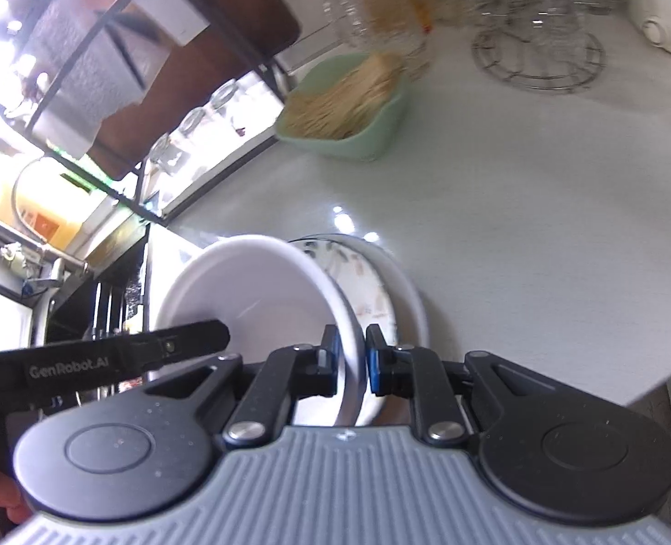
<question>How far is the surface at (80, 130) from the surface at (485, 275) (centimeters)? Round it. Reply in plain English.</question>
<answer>A string stretched from the surface at (80, 130) to the surface at (485, 275) would measure 51 cm.</answer>
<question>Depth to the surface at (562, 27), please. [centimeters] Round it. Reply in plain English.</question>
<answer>The estimated depth of the surface at (562, 27) from the camera is 20 cm.</answer>
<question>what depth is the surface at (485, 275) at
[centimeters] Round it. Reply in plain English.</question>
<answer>The camera is separated from the surface at (485, 275) by 25 cm.</answer>
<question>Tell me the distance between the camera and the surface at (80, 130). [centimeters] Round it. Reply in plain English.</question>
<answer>The surface at (80, 130) appears at a camera distance of 33 cm.</answer>
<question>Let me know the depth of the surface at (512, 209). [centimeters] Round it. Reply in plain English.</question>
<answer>From where the picture was taken, the surface at (512, 209) is about 26 cm away.</answer>
